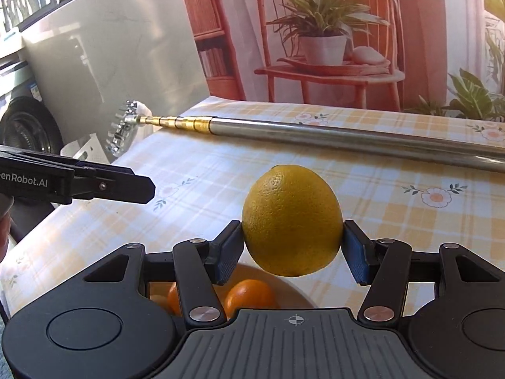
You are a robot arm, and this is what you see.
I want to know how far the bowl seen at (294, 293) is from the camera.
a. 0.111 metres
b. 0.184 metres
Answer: b
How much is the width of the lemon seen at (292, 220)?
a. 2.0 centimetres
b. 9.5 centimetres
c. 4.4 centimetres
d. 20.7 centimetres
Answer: c
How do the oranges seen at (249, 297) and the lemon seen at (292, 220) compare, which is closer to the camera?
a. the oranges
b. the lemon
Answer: b
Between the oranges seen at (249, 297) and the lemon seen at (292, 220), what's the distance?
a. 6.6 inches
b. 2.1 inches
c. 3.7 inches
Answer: c
